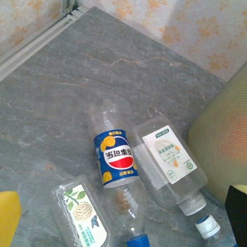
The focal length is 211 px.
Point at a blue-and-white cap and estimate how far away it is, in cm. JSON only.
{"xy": [206, 225], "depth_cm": 31.3}
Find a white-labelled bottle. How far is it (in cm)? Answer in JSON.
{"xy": [167, 158], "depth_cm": 34.3}
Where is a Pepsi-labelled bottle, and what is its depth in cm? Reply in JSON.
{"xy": [114, 158], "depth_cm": 31.1}
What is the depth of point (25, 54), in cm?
44.4
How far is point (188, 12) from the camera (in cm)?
48.7
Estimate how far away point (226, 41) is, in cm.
49.4
